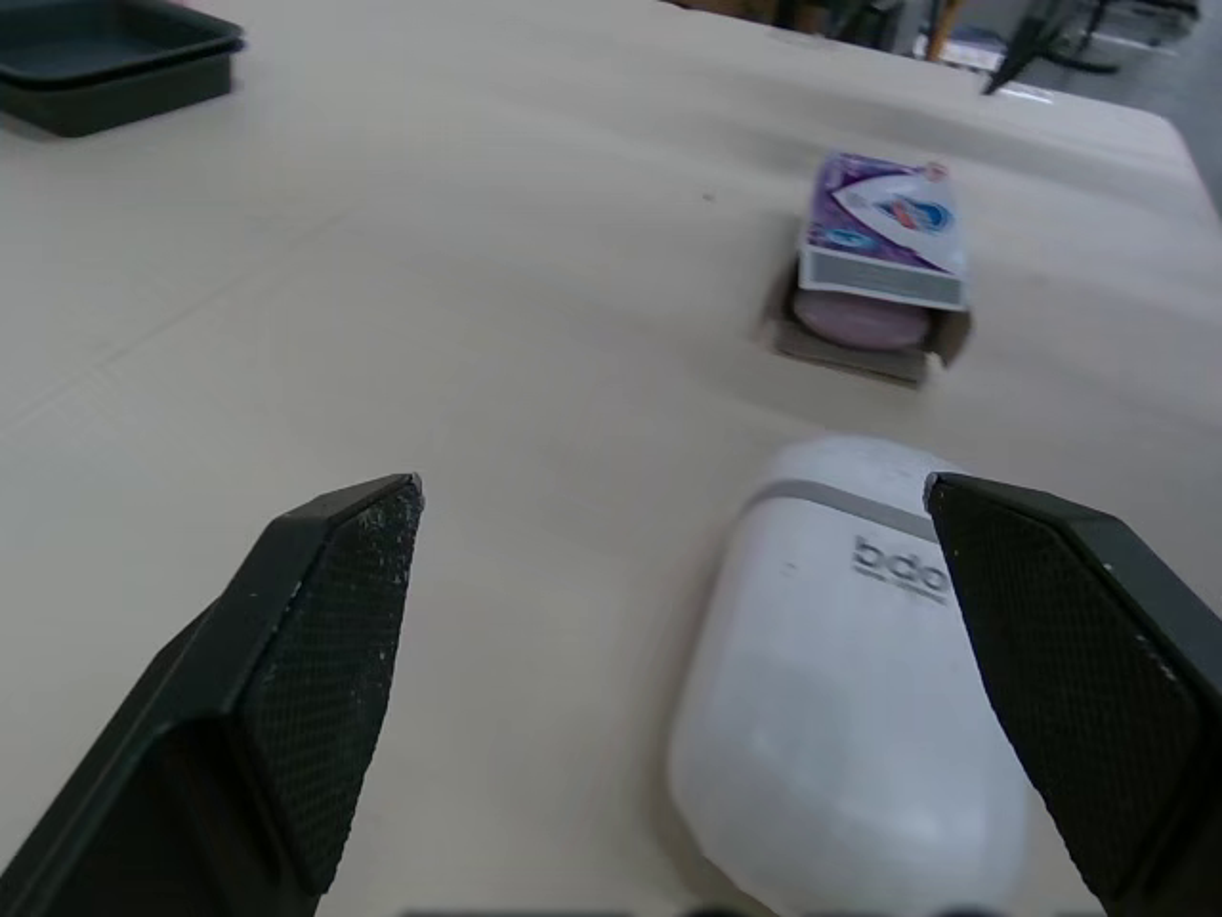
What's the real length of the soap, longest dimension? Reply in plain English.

At its longest, the soap measures roughly 47 mm.

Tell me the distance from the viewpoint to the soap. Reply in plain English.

As far as I can tell, the soap is 261 mm from the camera.

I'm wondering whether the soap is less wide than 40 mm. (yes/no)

Yes.

